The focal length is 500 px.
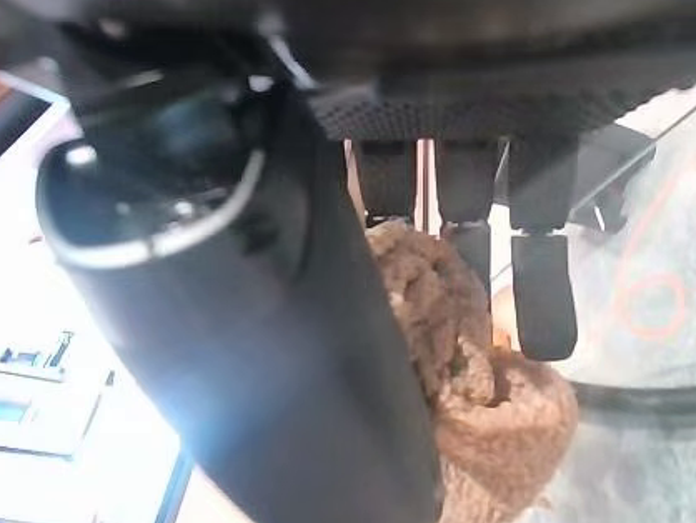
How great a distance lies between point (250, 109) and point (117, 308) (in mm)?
24

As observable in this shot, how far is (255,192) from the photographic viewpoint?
0.167ft

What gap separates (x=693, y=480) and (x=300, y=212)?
0.755 m

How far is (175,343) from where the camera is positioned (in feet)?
0.184

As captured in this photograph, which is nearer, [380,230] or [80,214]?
[80,214]

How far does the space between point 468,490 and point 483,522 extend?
11 mm

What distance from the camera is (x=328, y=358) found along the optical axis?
0.061 m

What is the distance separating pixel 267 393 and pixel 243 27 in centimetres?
4.0

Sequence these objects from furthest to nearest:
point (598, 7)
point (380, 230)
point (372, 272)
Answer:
point (380, 230) → point (372, 272) → point (598, 7)

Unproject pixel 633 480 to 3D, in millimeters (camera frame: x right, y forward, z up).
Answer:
(419, 675, -324)

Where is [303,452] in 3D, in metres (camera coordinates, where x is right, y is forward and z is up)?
(-0.006, 0.068, -0.026)

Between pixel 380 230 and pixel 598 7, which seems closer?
pixel 598 7

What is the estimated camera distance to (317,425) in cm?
6.6

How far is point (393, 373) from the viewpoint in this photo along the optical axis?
70 millimetres

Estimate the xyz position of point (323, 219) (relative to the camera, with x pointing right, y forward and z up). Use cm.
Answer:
(-0.3, 5.7, 0.5)

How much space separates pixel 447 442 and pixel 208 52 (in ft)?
0.250

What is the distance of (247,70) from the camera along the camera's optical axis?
0.172ft

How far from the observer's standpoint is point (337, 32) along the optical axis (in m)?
0.048

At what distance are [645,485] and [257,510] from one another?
2.556 ft

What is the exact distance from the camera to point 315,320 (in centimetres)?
5.9

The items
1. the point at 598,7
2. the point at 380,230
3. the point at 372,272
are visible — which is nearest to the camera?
the point at 598,7

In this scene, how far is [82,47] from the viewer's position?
5.1cm

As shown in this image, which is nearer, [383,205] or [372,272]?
[372,272]
